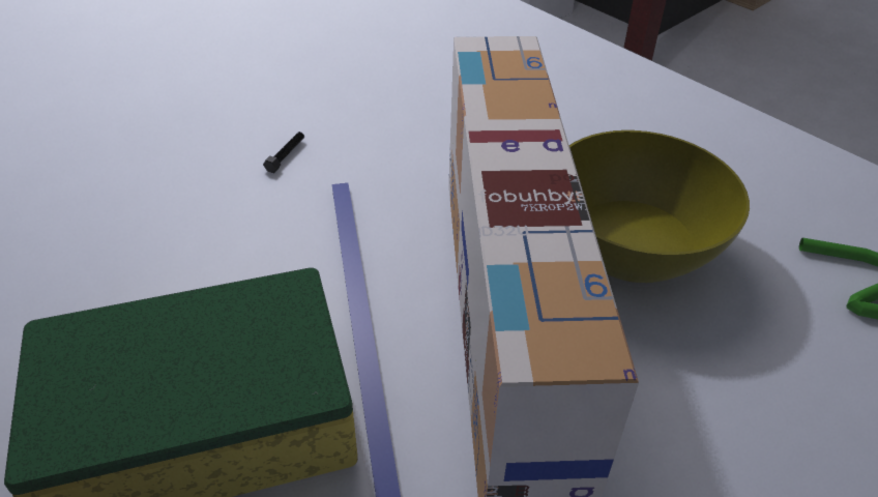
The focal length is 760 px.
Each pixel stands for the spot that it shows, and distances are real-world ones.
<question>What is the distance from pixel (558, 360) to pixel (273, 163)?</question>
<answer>25 centimeters</answer>
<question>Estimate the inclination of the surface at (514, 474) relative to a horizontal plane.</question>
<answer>90°</answer>
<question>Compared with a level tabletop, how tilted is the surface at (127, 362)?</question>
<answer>0°</answer>
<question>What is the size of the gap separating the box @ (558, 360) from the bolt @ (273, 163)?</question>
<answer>9 centimeters</answer>
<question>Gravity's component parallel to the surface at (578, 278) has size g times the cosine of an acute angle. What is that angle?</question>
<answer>90°</answer>
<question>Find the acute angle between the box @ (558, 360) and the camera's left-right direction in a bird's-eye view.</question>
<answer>87°</answer>
